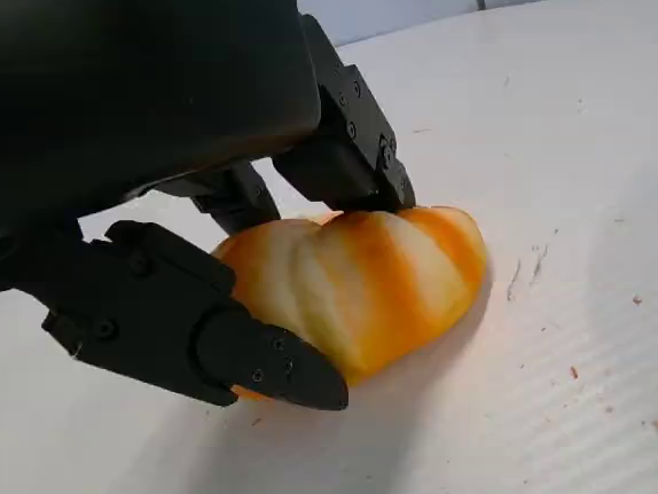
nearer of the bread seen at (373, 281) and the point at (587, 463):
The point at (587, 463)
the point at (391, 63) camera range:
39.9 cm
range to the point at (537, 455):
11.6 cm
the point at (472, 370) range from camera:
14.1 cm
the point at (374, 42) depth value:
46.3 cm
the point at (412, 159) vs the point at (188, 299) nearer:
The point at (188, 299)
